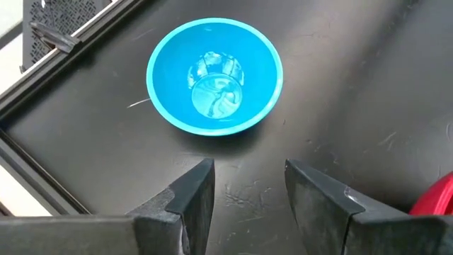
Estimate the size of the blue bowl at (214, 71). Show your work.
Real size ≈ 15.7 cm
Opposite edges: (146, 77), (282, 77)
Apparent size = 282 - 146 = 136 px
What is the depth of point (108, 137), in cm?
30.9
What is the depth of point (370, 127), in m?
0.32
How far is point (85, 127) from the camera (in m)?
0.31
